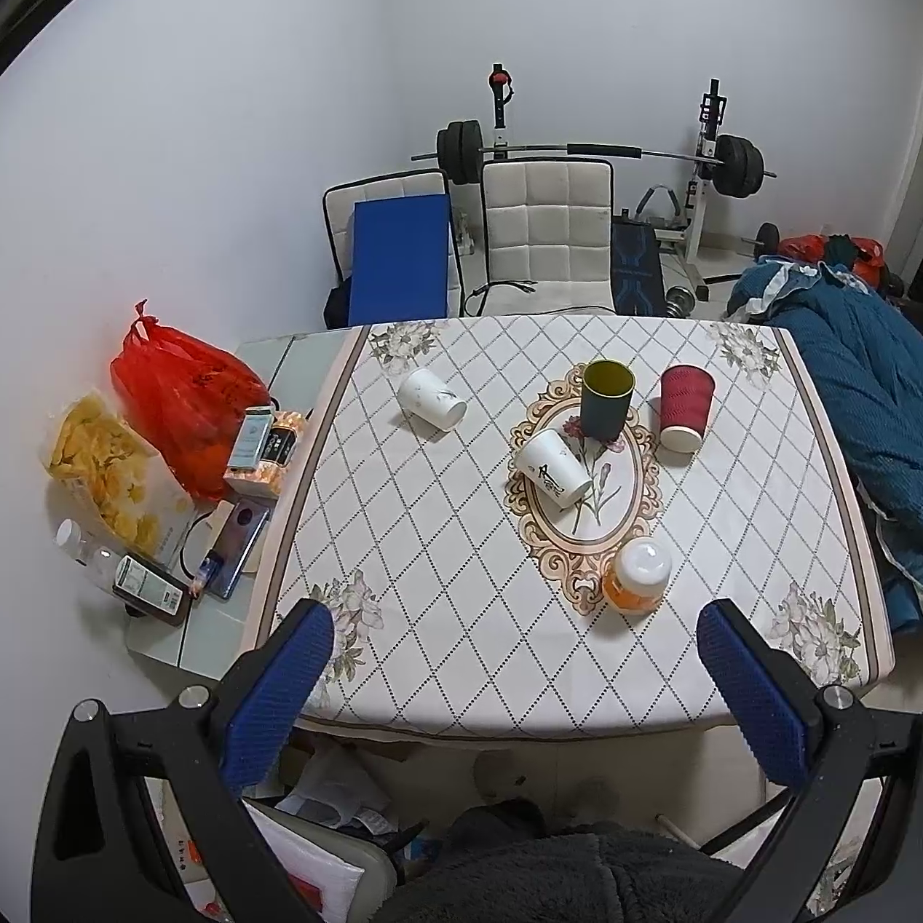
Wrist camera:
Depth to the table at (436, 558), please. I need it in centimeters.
That's 56.4 cm.
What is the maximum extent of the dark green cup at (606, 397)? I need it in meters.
I make the dark green cup at (606, 397) about 0.118 m.
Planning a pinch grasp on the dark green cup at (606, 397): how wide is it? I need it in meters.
Somewhere near 0.066 m.
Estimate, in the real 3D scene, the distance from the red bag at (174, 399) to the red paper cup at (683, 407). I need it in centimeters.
It's about 76.9 cm.
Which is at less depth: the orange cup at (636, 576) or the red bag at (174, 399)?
The orange cup.
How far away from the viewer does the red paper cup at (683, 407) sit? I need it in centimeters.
The red paper cup at (683, 407) sits about 59.4 cm away.
